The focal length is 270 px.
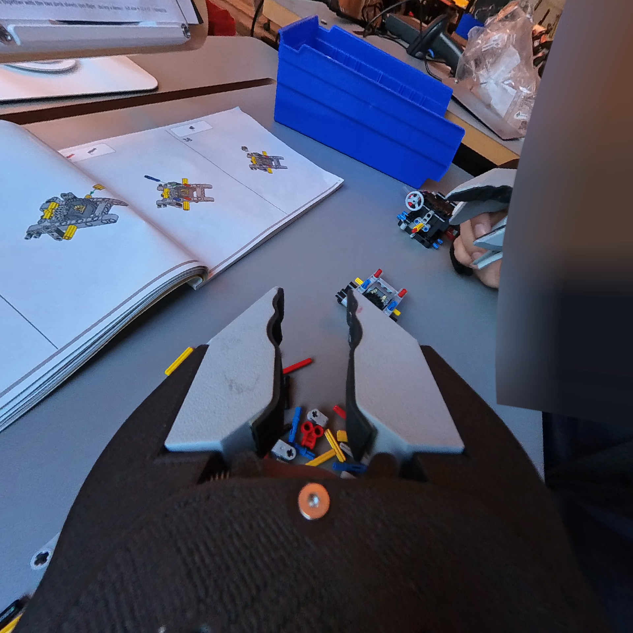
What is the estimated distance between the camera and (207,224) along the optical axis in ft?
0.838

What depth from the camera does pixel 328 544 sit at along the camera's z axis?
0.045 m

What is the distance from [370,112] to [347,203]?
0.142 m

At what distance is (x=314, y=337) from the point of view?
23.3cm

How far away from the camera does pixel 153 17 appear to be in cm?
28.8

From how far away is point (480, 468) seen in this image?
0.059 metres

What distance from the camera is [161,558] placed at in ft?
0.141

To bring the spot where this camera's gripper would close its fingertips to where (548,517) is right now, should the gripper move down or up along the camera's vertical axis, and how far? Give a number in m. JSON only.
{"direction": "down", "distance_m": 0.054}

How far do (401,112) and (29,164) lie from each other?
412mm

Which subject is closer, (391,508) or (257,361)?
(391,508)

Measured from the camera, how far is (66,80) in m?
0.307

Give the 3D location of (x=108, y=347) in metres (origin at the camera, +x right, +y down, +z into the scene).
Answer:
(-0.139, 0.021, 0.177)

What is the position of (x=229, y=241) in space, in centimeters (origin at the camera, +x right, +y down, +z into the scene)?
(-8.3, -7.1, 25.3)

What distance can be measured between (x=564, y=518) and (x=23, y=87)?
68.5 cm

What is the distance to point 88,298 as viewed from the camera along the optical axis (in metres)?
0.169

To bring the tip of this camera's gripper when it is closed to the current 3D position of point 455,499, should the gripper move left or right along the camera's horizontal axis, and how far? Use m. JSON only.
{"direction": "right", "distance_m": 0.027}

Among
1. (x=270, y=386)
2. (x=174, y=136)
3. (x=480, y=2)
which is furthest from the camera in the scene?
(x=480, y=2)

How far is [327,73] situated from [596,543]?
0.582 meters

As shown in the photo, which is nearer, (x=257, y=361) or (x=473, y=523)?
(x=473, y=523)

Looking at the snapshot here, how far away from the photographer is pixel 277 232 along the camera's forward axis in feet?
0.943

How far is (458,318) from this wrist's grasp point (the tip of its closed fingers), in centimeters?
22.9

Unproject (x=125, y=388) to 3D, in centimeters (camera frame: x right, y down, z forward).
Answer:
(-12.1, 4.5, 16.8)

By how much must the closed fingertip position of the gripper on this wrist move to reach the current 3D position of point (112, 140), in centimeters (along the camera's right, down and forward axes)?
(-21.0, -16.6, 12.1)

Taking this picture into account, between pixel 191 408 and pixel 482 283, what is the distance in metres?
0.400

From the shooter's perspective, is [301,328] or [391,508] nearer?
[391,508]

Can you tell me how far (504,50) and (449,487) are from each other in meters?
0.855

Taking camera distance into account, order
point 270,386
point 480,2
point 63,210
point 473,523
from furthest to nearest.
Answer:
point 480,2
point 63,210
point 270,386
point 473,523
